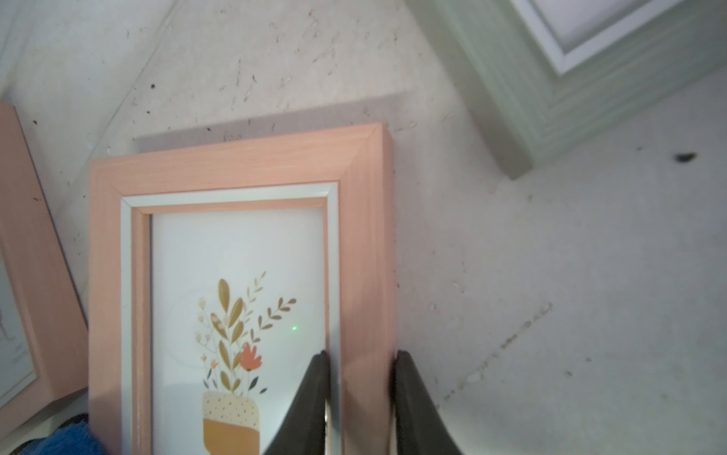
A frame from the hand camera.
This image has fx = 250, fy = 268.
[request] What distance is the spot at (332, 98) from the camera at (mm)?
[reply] Close to 108 millimetres.
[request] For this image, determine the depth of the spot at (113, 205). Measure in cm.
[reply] The spot at (113, 205) sits about 13.1 centimetres away.
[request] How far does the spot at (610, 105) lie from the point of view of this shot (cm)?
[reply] That's 6.7 centimetres.
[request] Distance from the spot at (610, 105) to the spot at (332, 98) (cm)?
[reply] About 9.0 centimetres, straight-line.
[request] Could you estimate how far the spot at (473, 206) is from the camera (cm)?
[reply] Depth: 9.2 centimetres.
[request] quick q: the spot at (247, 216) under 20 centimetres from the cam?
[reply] yep
